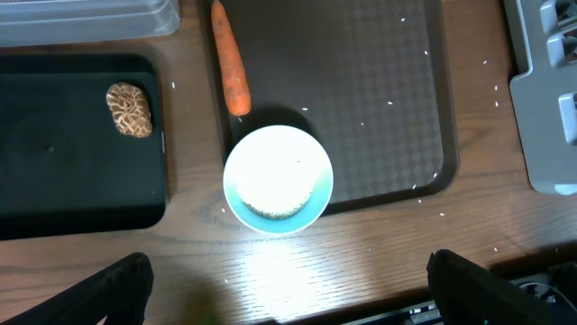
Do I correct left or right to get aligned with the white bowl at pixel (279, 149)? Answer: Left.
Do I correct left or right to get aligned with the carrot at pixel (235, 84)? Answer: Left.
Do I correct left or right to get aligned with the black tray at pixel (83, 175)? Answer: Left.
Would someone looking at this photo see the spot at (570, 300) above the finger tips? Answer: No.
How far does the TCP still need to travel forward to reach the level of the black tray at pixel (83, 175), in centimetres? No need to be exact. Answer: Around 22 cm to go.
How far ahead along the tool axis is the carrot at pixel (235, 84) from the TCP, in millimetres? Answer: Around 263 mm forward.
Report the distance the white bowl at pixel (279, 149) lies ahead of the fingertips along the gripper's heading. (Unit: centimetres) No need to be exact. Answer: The white bowl at pixel (279, 149): 25 cm.
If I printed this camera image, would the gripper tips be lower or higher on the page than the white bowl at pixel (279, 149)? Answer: In the camera image, the gripper tips appear lower than the white bowl at pixel (279, 149).
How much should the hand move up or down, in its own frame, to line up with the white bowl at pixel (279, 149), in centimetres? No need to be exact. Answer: It's 7 cm down in the gripper's frame.
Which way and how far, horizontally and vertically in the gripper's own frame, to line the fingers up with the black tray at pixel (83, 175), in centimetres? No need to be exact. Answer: Shift 24 cm left and 9 cm down.
